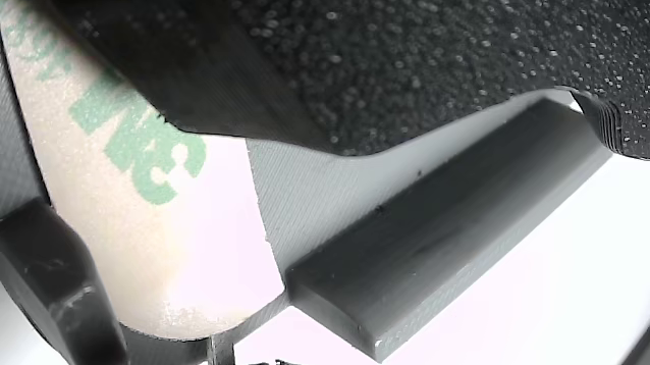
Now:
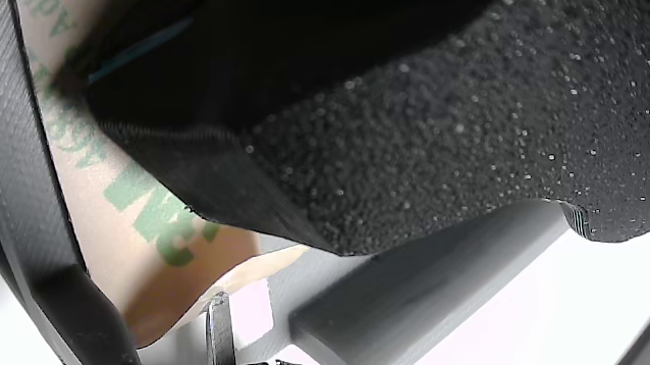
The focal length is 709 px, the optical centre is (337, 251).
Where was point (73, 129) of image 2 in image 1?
[34, 36]
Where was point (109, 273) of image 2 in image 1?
[77, 208]
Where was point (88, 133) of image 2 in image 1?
[50, 41]
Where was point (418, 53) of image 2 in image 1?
out of view
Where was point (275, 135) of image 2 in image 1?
out of view
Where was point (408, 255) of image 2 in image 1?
[416, 204]
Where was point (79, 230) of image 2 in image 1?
[42, 156]
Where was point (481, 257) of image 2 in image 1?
[496, 205]
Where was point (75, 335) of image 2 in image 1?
[30, 266]
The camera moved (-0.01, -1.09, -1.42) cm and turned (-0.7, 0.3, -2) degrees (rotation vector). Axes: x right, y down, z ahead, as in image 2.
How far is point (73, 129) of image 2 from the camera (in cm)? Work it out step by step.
Same point in image 1: (34, 36)
Lens distortion: too large to triangulate
Depth by eye ≈ 8.2 cm
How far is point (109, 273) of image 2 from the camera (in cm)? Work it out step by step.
Same point in image 1: (77, 208)
Lens distortion: too large to triangulate
Depth by eye ≈ 9.8 cm
